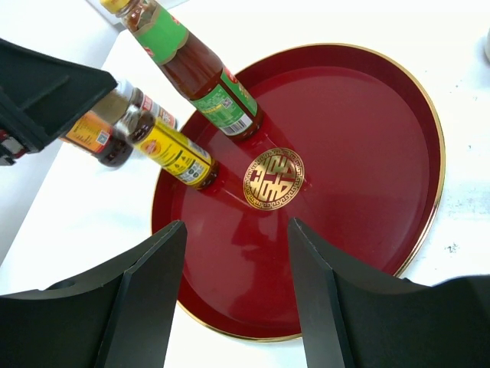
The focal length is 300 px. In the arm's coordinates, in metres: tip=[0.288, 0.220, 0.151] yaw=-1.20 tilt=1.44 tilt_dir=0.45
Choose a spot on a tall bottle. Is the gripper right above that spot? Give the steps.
Tall bottle: at (196, 72)
Spot straight below the gripper: (325, 279)
Offset right in the image ≈ -0.054 m
Offset up in the image ≈ 0.168 m
Image right, in the arm's axes = (cos(yaw), sin(yaw)) = (cos(-1.20), sin(-1.20)) = (0.362, -0.932)
Image up, in the arm's axes = (-sin(yaw), cos(yaw)) = (0.932, 0.362)
Move = offset right · image right + offset up · image up = -0.054 · (0.362, -0.932) + 0.168 · (0.932, 0.362) = (0.137, 0.111) m
Target = tip + move = (0.288, 0.220) + (0.137, 0.111) = (0.425, 0.331) m
Length of the move = √(0.137² + 0.111²) = 0.176 m
Lined up (within 0.02 m)? 0.176 ≥ 0.02, so no
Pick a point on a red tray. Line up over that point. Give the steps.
Red tray: at (357, 172)
Spot straight below the gripper: (325, 279)
Offset right in the image ≈ 0.044 m
Offset up in the image ≈ 0.085 m
Image right, in the arm's axes = (cos(yaw), sin(yaw)) = (cos(-1.20), sin(-1.20)) = (0.362, -0.932)
Image up, in the arm's axes = (-sin(yaw), cos(yaw)) = (0.932, 0.362)
Move = offset right · image right + offset up · image up = 0.044 · (0.362, -0.932) + 0.085 · (0.932, 0.362) = (0.095, -0.010) m
Target = tip + move = (0.288, 0.220) + (0.095, -0.010) = (0.383, 0.210) m
Length of the move = √(0.095² + (-0.010)²) = 0.096 m
Already lined up (within 0.02 m)? 0.096 ≥ 0.02, so no
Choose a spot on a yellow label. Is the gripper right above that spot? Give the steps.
Yellow label: at (165, 146)
Spot straight below the gripper: (325, 279)
Offset right in the image ≈ -0.112 m
Offset up in the image ≈ 0.127 m
Image right, in the arm's axes = (cos(yaw), sin(yaw)) = (cos(-1.20), sin(-1.20)) = (0.362, -0.932)
Image up, in the arm's axes = (-sin(yaw), cos(yaw)) = (0.932, 0.362)
Move = offset right · image right + offset up · image up = -0.112 · (0.362, -0.932) + 0.127 · (0.932, 0.362) = (0.078, 0.150) m
Target = tip + move = (0.288, 0.220) + (0.078, 0.150) = (0.366, 0.370) m
Length of the move = √(0.078² + 0.150²) = 0.169 m
Lined up (within 0.02 m)? 0.169 ≥ 0.02, so no
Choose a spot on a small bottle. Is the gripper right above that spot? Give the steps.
Small bottle: at (130, 90)
Spot straight below the gripper: (325, 279)
Offset right in the image ≈ -0.185 m
Offset up in the image ≈ 0.244 m
Image right, in the arm's axes = (cos(yaw), sin(yaw)) = (cos(-1.20), sin(-1.20)) = (0.362, -0.932)
Image up, in the arm's axes = (-sin(yaw), cos(yaw)) = (0.932, 0.362)
Move = offset right · image right + offset up · image up = -0.185 · (0.362, -0.932) + 0.244 · (0.932, 0.362) = (0.160, 0.261) m
Target = tip + move = (0.288, 0.220) + (0.160, 0.261) = (0.448, 0.481) m
Length of the move = √(0.160² + 0.261²) = 0.306 m
Lined up (within 0.02 m)? 0.306 ≥ 0.02, so no
